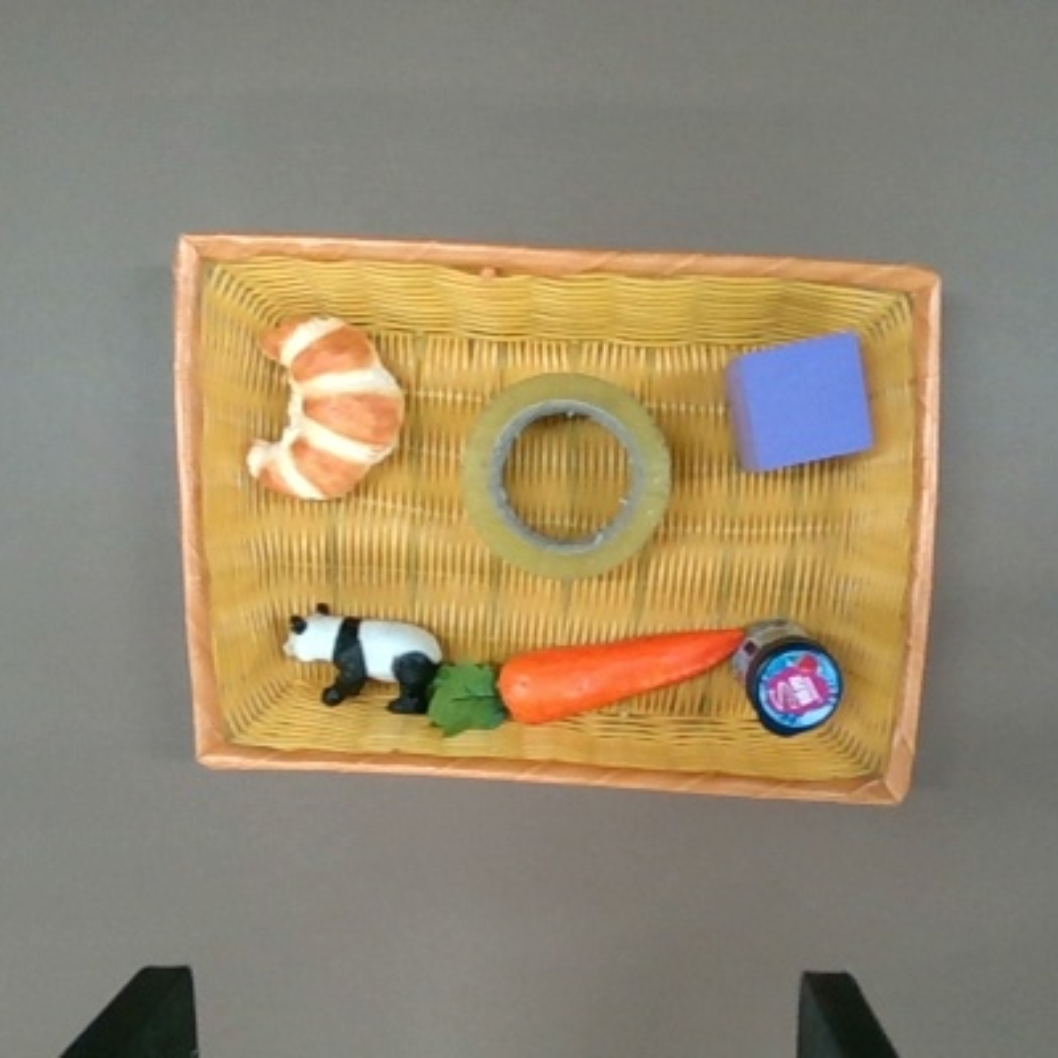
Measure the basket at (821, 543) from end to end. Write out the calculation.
Actual size: about 39.9 cm
Opposite edges: (183, 501), (931, 535)
Size in the image = sqrt((931 - 183)^2 + (535 - 501)^2) = 749 px
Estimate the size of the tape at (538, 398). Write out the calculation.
Actual size: about 10.9 cm
Opposite edges: (567, 374), (567, 577)
Size in the image = 577 - 374 = 203 px
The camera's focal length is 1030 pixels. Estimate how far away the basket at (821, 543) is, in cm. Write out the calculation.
Distance from the camera = focal length * actual size / size in the image = 1030 * 39.9 / 749 = 54.9 cm
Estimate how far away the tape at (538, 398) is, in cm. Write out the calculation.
Distance from the camera = focal length * actual size / size in the image = 1030 * 10.9 / 203 = 55.3 cm
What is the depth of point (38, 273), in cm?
59.2
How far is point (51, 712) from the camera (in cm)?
63.0
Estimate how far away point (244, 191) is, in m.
0.584
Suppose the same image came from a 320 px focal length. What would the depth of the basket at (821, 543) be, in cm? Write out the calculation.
Distance from the camera = focal length * actual size / size in the image = 320 * 39.9 / 749 = 17.0 cm
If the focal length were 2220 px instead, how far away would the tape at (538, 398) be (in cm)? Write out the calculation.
Distance from the camera = focal length * actual size / size in the image = 2220 * 10.9 / 203 = 119.2 cm
